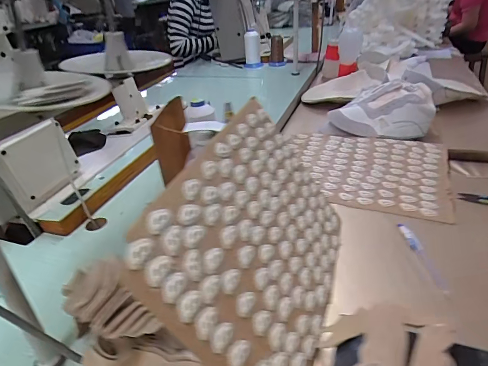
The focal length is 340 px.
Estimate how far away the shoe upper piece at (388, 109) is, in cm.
80.1
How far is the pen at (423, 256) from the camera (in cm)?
47.4
